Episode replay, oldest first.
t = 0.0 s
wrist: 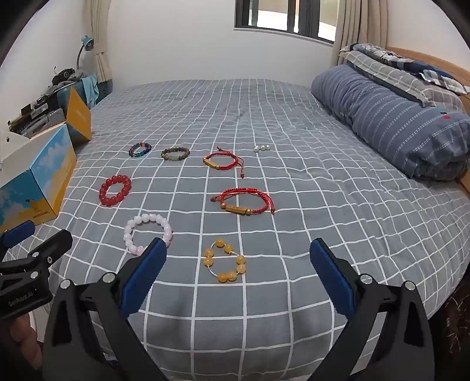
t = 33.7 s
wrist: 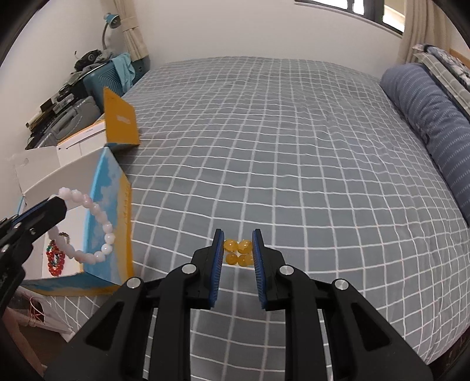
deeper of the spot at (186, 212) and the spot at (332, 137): the spot at (332, 137)
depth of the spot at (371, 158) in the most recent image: 37.3 centimetres
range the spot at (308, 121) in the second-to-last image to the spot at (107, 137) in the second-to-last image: 73.5 centimetres
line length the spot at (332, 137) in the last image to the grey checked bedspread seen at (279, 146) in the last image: 16.7 centimetres
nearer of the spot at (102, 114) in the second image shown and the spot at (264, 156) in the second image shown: the spot at (264, 156) in the second image shown
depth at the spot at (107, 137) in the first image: 46.3 centimetres
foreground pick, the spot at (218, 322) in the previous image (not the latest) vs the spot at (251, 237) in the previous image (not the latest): the spot at (218, 322) in the previous image (not the latest)
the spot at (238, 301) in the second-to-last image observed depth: 15.6 centimetres
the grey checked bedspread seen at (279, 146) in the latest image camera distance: 40.6 centimetres
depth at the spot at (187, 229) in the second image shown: 27.8 centimetres
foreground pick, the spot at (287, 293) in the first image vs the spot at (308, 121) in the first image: the spot at (287, 293) in the first image
